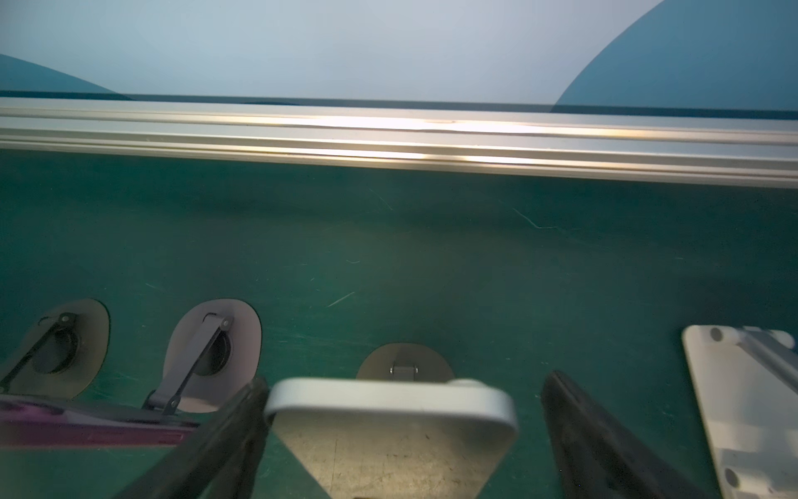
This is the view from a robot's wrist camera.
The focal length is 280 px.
- From this vantage point, how far off is the silver phone at [389, 403]? A rough figure will do. Tell me briefly.
- The camera depth at the silver phone at [389, 403] is 71mm.
- Exercise: find the lateral displacement from the fingertips to the silver phone at [389, 403]. A rough figure will do. Use a full sentence.
- For the fingers to line up with the silver phone at [389, 403], the hand should shift 2mm to the left.
- Along the approach axis only, how far from the fingertips to the phone stand at [404, 367]? A rough figure will do. Use a full sentence.
- To be level with the phone stand at [404, 367], the gripper must still advance 92mm.
